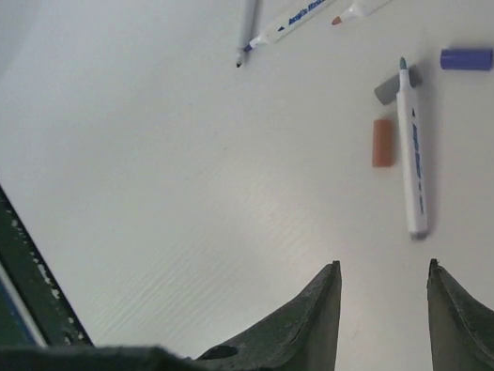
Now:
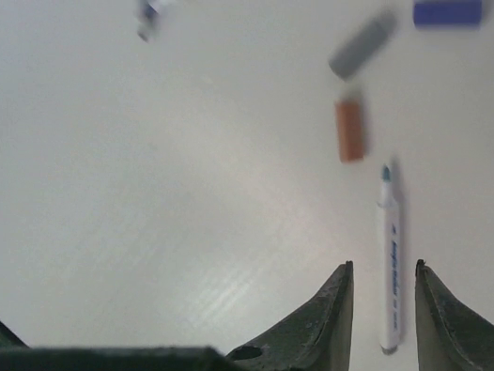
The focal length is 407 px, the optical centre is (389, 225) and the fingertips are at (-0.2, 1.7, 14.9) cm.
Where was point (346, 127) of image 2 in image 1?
[380, 139]
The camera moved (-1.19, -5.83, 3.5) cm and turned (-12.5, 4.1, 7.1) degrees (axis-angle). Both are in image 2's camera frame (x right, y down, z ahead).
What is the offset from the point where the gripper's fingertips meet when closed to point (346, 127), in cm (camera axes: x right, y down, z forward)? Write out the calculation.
In image 1: (380, 139)
Lens distortion: small
Corrected for the turn = (380, 139) rotated by (12.5, -4.1, -7.1) degrees = (332, 43)
Disparity in y = 43 - 127 = -84 px
Pixels from centre = 43 - 225 = -182 px
Depth = (focal length * move down - pixels from centre * move ahead) / disparity = (407 * (-5.83) - (-182) * 3.5) / (-84) = (-2372.81 - (-637)) / (-84) = -1735.81 / (-84) = 20.7 cm
Right of the camera = (x - centre x) * depth / focal length = (346 - 389) * 20.7 / 407 = -2.2 cm
Down from the camera = (y - centre y) * depth / focal length = (127 - 225) * 20.7 / 407 = -5.0 cm
Offset = (right, down, depth) - fingertips = (-2.2, -5.0, 20.7) - (-0.2, 1.7, 14.9) = (-2.0, -6.7, 5.8) cm
Is that point where the fingertips would close? no
